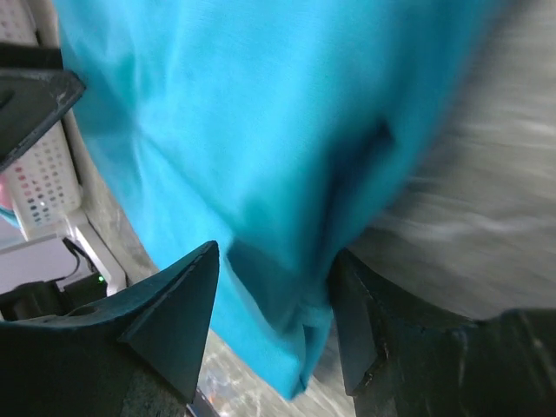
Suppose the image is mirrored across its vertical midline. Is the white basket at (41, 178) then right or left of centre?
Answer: Right
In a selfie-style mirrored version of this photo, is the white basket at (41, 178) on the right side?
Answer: Yes
